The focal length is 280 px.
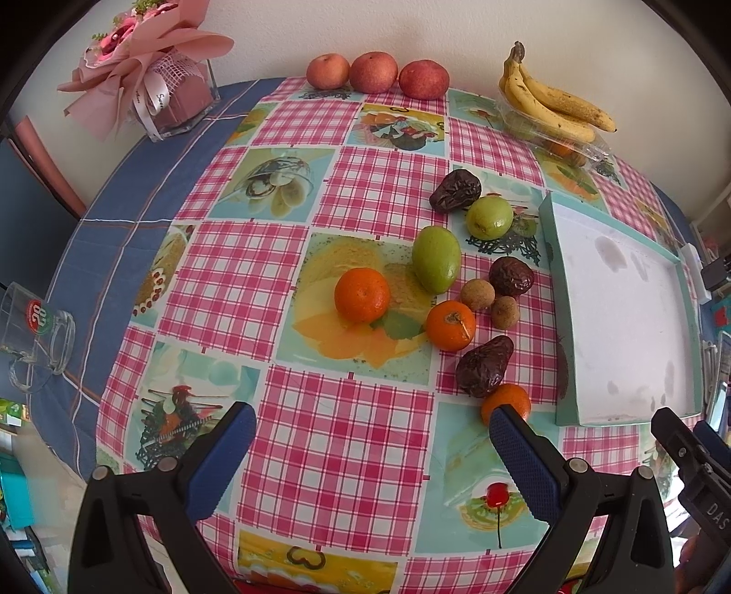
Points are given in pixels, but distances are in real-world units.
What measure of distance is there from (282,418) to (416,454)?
0.319 feet

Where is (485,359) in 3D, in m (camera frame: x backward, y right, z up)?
(-0.174, 0.076, -0.025)

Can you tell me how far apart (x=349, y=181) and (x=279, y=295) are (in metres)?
0.137

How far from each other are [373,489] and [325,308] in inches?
5.39

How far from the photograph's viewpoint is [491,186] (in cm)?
26.0

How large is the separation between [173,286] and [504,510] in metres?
0.341

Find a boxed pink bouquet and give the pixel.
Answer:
[160, 90]

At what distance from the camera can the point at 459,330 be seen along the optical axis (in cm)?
17.8

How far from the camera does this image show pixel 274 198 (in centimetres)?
25.0

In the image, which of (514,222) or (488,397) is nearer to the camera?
(488,397)

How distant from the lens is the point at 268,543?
14.3cm

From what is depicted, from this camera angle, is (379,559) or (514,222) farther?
(514,222)

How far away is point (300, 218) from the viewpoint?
0.240 metres

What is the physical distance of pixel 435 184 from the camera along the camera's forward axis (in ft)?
0.849

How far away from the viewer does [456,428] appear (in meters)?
0.184

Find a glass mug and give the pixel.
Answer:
(34, 325)

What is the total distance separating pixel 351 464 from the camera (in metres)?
0.172

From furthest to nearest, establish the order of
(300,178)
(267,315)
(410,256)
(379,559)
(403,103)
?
(403,103), (300,178), (410,256), (267,315), (379,559)

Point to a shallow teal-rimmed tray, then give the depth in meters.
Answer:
(547, 237), 0.230 meters

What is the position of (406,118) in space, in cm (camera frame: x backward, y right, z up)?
(-29.6, 4.7, 26.9)
